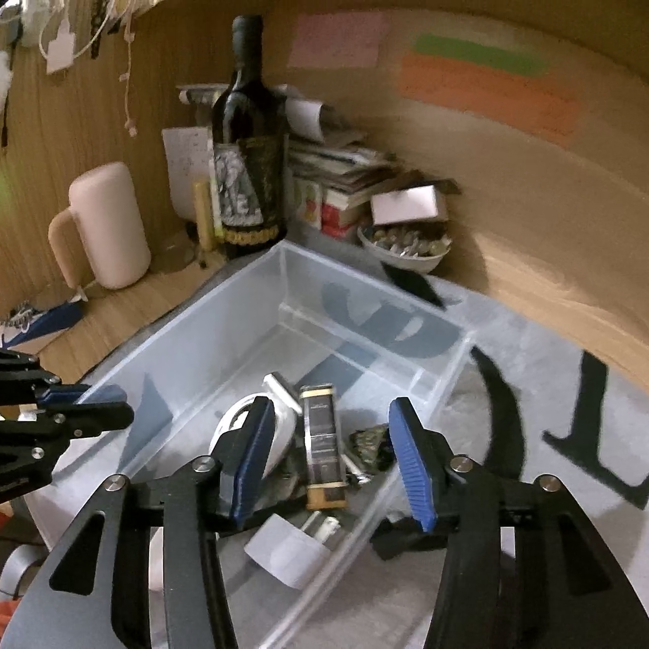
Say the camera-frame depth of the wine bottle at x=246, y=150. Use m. 0.238 meters
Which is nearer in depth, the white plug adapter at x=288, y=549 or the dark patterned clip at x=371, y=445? The white plug adapter
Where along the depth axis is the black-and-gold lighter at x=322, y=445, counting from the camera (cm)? 17.6 centimeters
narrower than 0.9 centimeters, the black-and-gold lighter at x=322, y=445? No
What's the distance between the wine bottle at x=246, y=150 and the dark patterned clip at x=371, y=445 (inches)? 10.3 inches
